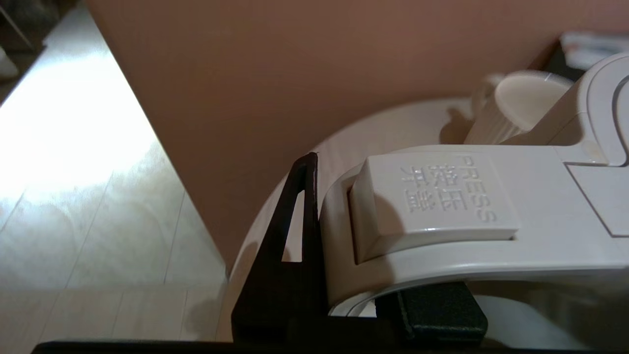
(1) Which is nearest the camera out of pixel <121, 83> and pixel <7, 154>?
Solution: Pixel <7, 154>
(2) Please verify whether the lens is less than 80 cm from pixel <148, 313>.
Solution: No
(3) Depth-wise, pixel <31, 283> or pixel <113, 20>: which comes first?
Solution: Pixel <113, 20>
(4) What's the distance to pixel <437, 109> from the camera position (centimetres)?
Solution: 44.0 cm
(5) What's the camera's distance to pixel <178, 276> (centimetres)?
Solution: 107.4 cm
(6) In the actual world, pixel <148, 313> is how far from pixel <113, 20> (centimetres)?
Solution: 94.7 cm
